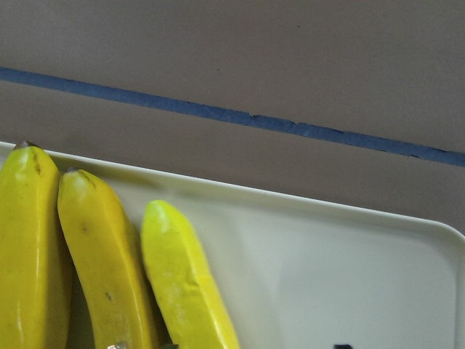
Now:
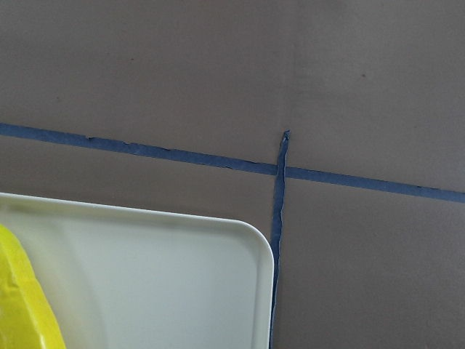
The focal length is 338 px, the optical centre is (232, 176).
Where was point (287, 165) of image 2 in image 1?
out of view
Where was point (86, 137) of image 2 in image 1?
[250, 115]
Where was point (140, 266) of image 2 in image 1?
[316, 269]
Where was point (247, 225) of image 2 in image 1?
[450, 228]
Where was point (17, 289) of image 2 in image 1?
[198, 287]
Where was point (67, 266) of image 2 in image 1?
[234, 262]
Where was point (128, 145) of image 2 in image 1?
[296, 125]
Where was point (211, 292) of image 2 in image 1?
[400, 307]
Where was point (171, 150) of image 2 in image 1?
[345, 132]
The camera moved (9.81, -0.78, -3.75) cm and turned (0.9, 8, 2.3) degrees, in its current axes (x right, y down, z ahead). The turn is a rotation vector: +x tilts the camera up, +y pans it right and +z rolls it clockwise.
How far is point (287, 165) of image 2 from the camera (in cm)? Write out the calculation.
Match in image 1: out of view, so can't triangulate
Depth ≈ 30.5 cm
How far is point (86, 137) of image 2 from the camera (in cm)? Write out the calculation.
Match in image 1: (250, 115)
Lens distortion: small
With the camera's turn undone = (250, 115) rotated by (-0.9, -8, -2.3) degrees = (200, 121)
Shift in x = 200 - 86 = 114 px
Pixels from centre = 200 - 232 = -32 px
Depth = (focal length · move right - pixels from centre · move ahead) / shift = (338 · 9.81 - (-32) · (-3.75)) / 114 = (3315.78 - 120) / 114 = 3195.78 / 114 = 28.0 cm
